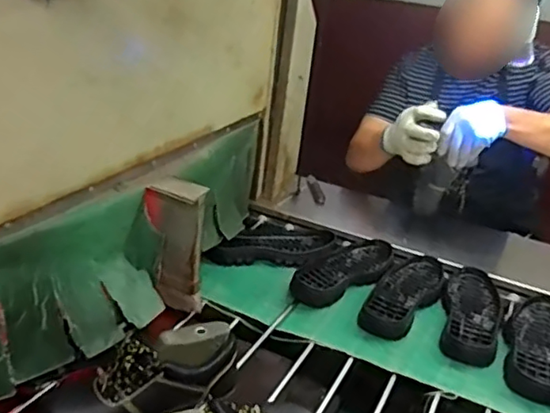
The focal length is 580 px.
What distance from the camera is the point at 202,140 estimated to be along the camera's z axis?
1.057m

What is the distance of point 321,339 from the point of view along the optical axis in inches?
38.61

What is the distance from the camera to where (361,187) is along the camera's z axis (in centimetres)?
159.6

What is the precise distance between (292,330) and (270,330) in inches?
1.82

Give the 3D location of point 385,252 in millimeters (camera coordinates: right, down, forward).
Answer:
(227, 95, 1216)

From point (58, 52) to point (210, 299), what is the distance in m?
0.506

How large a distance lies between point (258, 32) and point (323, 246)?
0.454 meters

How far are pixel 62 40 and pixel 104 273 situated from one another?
333 mm

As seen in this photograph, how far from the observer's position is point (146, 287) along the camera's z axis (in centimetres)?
87.6

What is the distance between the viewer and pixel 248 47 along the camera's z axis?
3.630ft

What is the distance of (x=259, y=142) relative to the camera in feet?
4.227

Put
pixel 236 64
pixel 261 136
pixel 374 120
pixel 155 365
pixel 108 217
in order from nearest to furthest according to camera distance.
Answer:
pixel 155 365, pixel 108 217, pixel 236 64, pixel 261 136, pixel 374 120

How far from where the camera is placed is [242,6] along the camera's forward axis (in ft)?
3.417

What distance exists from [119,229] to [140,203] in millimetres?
59

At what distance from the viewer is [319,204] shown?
1378 millimetres

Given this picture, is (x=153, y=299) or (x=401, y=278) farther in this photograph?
(x=401, y=278)

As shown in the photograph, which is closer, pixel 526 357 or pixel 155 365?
pixel 155 365

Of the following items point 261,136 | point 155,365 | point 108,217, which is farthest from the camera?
point 261,136

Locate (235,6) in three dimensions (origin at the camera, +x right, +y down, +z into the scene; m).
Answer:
(-0.070, -0.351, 1.016)

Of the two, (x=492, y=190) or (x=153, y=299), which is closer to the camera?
(x=153, y=299)

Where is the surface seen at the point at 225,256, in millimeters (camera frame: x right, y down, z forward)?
(-98, 98, 1131)

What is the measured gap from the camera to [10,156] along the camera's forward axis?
26.19 inches

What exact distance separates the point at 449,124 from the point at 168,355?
0.745 meters
